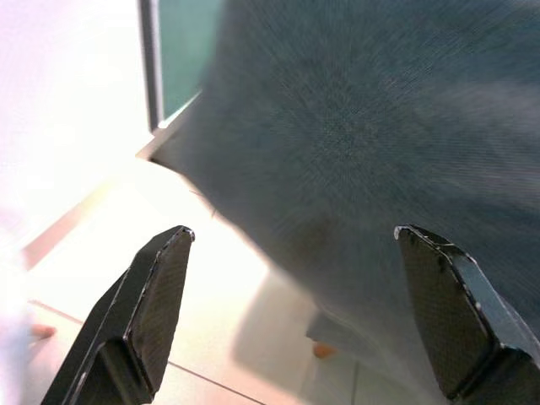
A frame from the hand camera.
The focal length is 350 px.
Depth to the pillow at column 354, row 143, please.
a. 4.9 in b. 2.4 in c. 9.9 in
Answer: a
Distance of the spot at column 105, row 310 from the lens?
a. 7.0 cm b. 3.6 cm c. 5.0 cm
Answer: a
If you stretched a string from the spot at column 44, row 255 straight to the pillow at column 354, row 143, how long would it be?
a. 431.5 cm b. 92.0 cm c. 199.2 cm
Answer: b
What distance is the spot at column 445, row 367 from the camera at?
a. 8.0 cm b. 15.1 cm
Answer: a
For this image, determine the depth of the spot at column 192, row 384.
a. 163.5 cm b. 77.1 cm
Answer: b
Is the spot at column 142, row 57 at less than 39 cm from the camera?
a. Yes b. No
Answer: b
